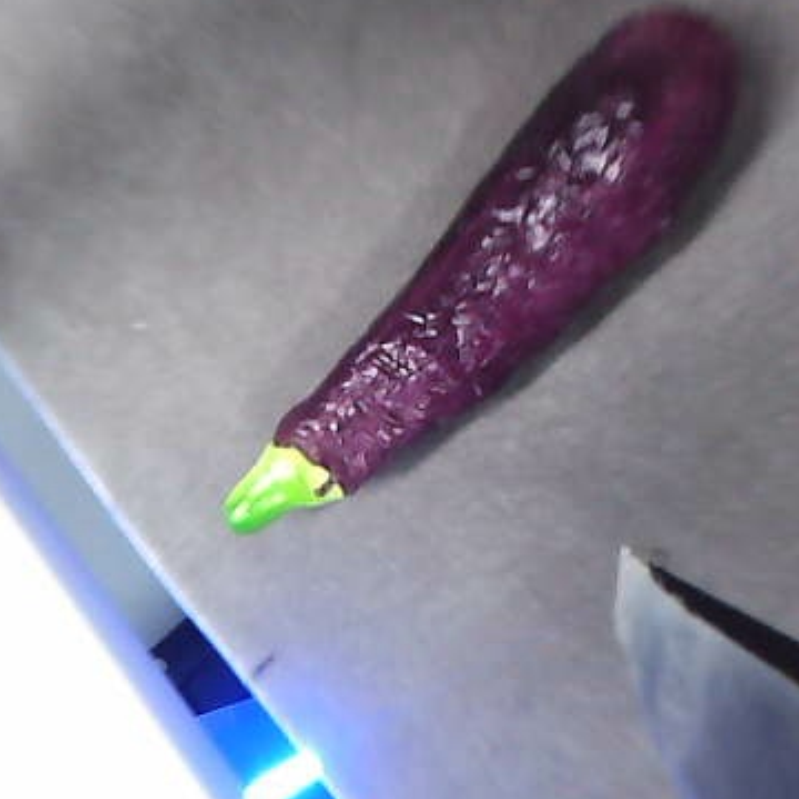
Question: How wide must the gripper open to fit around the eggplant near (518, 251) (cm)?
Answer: 3.8 centimeters

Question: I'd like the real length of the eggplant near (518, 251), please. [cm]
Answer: 14.7 centimeters

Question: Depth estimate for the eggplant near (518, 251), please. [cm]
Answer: 24.3 centimeters

